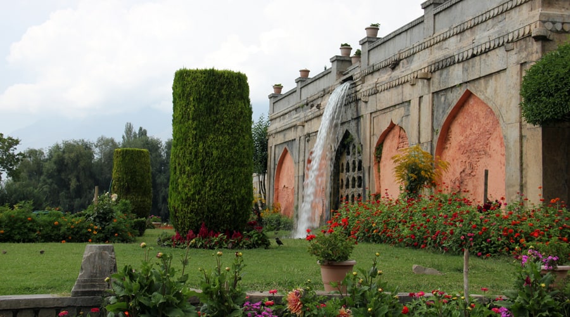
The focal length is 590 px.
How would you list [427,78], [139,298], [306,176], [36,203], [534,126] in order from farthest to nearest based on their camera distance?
[36,203] → [306,176] → [427,78] → [534,126] → [139,298]

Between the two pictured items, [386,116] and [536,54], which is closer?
[536,54]

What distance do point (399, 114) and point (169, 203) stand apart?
6.15m

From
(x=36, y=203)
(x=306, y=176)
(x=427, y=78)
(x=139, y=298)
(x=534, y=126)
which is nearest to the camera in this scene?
(x=139, y=298)

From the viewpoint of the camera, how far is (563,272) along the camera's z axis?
17.7 ft

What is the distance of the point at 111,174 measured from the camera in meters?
40.7

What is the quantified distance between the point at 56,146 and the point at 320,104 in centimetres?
2750

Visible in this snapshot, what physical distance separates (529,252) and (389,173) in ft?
30.2

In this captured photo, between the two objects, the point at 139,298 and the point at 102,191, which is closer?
the point at 139,298

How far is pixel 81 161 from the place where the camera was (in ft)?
129

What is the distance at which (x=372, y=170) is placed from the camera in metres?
15.4

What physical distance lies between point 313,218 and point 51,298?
13957mm

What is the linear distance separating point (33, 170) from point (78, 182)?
384 centimetres

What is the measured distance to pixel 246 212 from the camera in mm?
10539

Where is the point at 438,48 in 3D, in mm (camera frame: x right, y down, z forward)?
(3238, -2317, 12508)

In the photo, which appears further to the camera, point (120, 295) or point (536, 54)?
point (536, 54)

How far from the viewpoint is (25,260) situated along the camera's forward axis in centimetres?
787

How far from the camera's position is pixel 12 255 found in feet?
28.5

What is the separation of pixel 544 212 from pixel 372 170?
6567mm

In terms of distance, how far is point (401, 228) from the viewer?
10836 millimetres

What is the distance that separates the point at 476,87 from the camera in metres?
11.1

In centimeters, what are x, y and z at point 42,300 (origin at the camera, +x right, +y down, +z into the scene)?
(-191, 111, 467)

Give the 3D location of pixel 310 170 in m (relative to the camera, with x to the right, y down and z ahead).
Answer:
(0.84, 0.39, 19.53)
